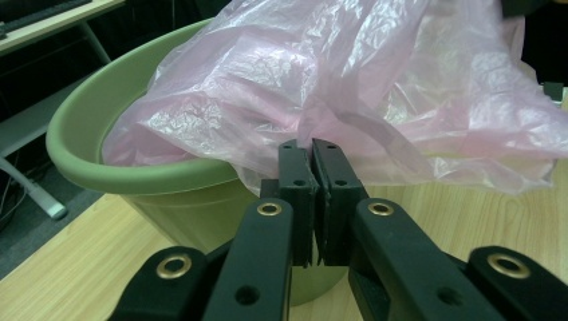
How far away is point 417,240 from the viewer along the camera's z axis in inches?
2.44

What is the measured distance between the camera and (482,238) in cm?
26.9

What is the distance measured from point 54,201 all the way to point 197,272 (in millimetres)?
1792

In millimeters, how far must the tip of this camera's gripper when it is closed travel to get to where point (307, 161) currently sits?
19

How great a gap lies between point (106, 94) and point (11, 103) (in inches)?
73.32

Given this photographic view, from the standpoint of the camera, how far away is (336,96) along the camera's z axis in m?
0.11

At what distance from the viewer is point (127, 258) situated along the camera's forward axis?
332mm

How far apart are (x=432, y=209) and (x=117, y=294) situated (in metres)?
0.34

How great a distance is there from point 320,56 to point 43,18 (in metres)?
1.71

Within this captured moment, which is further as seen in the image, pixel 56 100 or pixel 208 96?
pixel 56 100

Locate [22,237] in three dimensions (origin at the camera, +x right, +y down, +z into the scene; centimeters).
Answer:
(-121.2, 35.6, 133.6)

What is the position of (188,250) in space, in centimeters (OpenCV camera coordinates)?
(-2.0, 1.9, 6.2)

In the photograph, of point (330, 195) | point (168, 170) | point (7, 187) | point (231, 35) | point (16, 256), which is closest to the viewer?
point (330, 195)

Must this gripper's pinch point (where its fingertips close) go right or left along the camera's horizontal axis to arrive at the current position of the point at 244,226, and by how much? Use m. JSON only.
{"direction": "left", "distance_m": 0.019}

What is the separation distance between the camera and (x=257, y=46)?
0.14 metres

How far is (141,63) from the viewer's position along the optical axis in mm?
245

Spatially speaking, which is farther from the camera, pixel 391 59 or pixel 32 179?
pixel 32 179

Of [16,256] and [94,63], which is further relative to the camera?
[94,63]

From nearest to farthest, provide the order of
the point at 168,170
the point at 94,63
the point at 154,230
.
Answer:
the point at 168,170 → the point at 154,230 → the point at 94,63

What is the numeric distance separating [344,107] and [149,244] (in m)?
0.32

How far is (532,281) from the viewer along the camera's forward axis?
0.05 metres

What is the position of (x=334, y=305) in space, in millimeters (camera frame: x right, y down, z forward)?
(43, 126, 250)

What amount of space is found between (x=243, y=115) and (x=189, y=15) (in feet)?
6.40

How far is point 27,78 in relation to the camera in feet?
5.10

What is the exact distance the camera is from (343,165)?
9.2cm

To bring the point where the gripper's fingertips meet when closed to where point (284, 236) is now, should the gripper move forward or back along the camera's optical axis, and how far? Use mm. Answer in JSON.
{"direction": "back", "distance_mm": 50}

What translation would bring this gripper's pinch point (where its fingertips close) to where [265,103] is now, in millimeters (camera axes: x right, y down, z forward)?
(-17, -31, 7)
